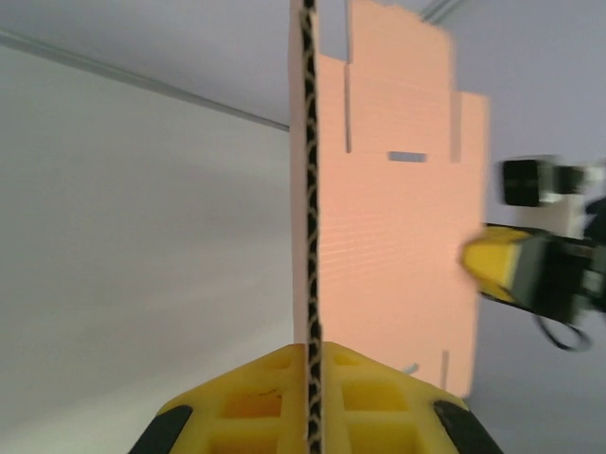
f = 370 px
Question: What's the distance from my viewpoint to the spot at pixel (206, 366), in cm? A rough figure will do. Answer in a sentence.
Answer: The z-distance from the camera to the spot at pixel (206, 366) is 38 cm.

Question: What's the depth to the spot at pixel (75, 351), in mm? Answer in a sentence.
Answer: The range from the camera to the spot at pixel (75, 351) is 294 mm.

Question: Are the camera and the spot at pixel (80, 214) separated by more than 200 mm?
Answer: Yes

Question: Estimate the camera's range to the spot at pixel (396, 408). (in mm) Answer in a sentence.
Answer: The spot at pixel (396, 408) sits 68 mm from the camera.

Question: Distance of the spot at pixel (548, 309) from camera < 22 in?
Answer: Yes

